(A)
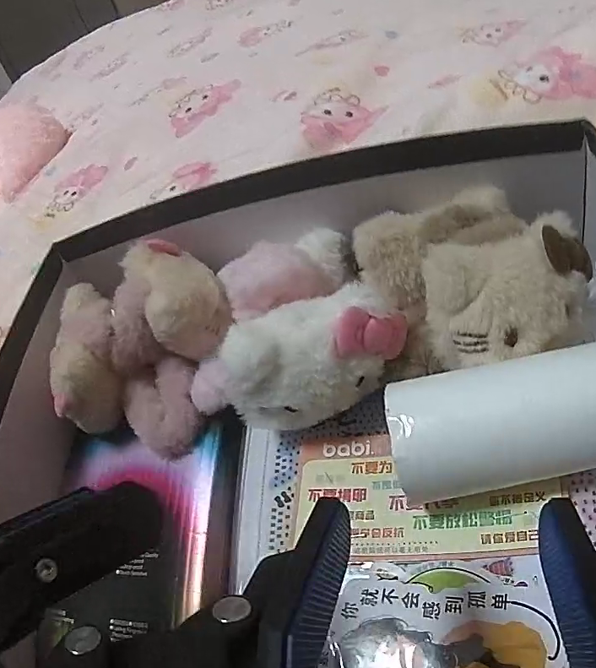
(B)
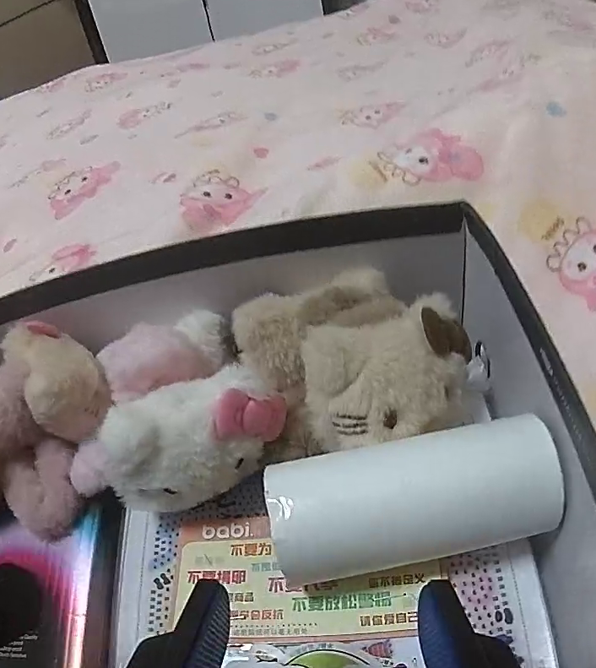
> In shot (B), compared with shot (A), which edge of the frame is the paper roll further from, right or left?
Right
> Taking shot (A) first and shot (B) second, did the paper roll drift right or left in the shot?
Left
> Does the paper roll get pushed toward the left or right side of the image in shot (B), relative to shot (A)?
Left
